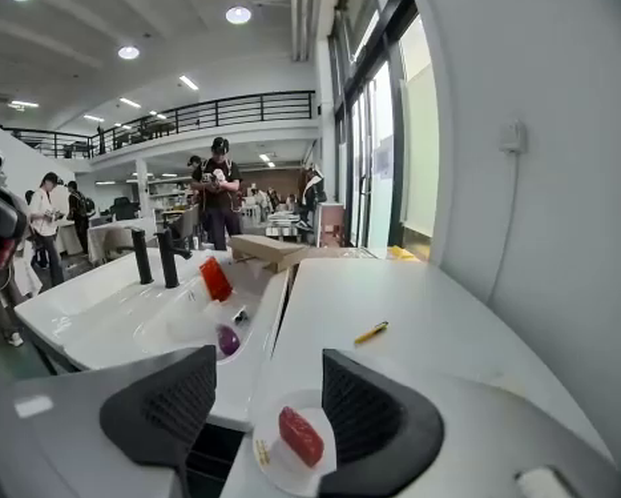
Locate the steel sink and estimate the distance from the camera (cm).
I can't tell, because I don't see any steel sink.
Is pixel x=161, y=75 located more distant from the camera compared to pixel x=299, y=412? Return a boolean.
True
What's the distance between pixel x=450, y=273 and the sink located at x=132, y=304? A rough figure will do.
Just about 113 centimetres.
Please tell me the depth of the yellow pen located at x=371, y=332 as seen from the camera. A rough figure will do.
That's 42 centimetres.
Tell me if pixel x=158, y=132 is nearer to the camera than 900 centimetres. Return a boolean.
True
